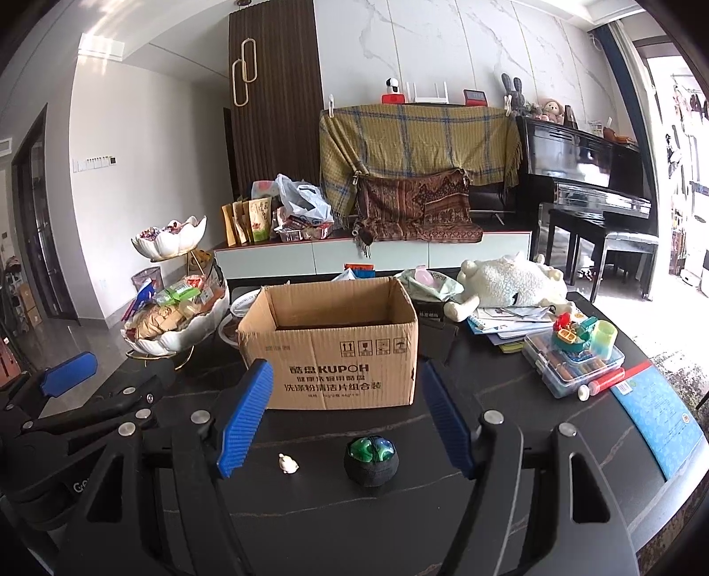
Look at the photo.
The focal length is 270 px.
What's the distance from my viewpoint to the point at (409, 195)? Give it in meters. Reply in plain English.

Approximately 1.5 meters.

Give the depth of the point at (271, 168) relative to the camera. Give it in meters. Reply in plain English.

The depth is 1.7 meters.

What's the as-the-crow-flies distance from the point at (271, 168) to the point at (206, 159)? Give it in meters. Reply in plain English.

Straight line: 2.0 meters.

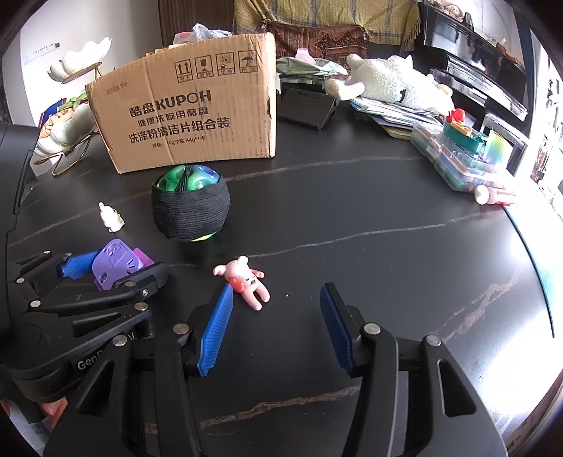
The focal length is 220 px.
What's the distance from my viewpoint to the point at (317, 356)? Give it in meters. Reply in plain English.

Approximately 0.1 meters.

Give the depth of the point at (94, 230) relative to the camera. Give it in meters. Reply in plain English.

The depth is 0.2 meters.

What's the as-the-crow-flies distance from the point at (413, 89) to the point at (317, 356)? Give it in meters. Reply in plain English.

Straight line: 0.5 meters.

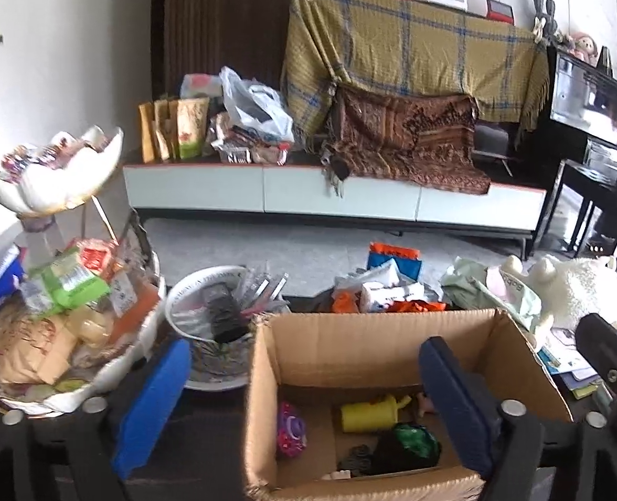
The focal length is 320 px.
What's the distance from my viewpoint to the point at (199, 235)? Give it in meters. Reply in plain English.

Approximately 1.5 meters.

Give the depth of the point at (340, 82) relative to the camera. Give it in meters. Reply in plain English.

The depth is 1.2 meters.

What's the as-the-crow-flies distance from the point at (248, 106) to the point at (179, 372)? Give it in meters. Reply in plain English.

Straight line: 1.3 meters.

